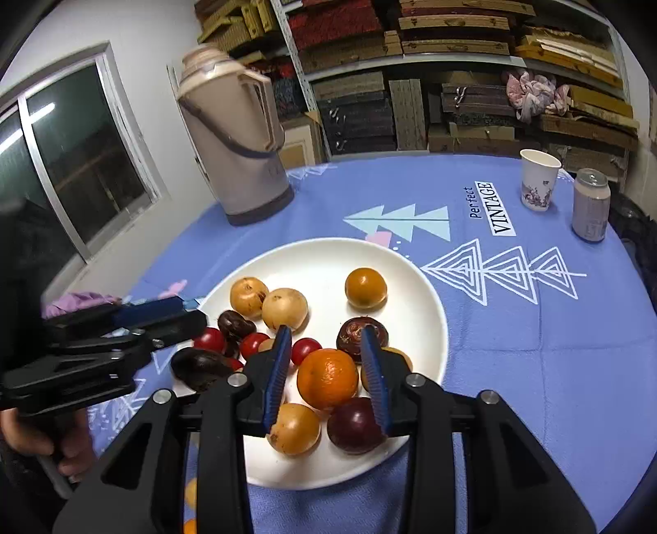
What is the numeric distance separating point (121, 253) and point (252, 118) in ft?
3.714

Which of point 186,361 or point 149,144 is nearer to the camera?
point 186,361

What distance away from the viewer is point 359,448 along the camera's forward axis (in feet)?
0.406

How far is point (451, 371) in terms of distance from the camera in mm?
176

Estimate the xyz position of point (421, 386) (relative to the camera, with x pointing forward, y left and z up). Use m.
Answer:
(0.070, -0.031, -0.037)

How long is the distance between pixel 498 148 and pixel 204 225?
128.2 centimetres

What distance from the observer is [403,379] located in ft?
0.249

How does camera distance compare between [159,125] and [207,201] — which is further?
[207,201]

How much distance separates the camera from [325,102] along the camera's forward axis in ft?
3.747

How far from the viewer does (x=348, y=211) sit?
40.8cm

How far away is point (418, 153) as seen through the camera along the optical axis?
1.155 metres

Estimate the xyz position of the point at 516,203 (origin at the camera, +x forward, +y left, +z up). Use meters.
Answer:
(0.308, -0.309, 0.109)

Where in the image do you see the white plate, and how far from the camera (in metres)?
(423, 296), 0.205 metres

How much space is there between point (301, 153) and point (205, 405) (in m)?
1.399

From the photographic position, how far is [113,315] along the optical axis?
0.135 m

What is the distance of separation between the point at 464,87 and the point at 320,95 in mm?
749

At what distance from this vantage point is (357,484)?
130 millimetres

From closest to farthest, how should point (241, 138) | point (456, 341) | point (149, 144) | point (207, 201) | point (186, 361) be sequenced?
point (186, 361)
point (456, 341)
point (241, 138)
point (149, 144)
point (207, 201)
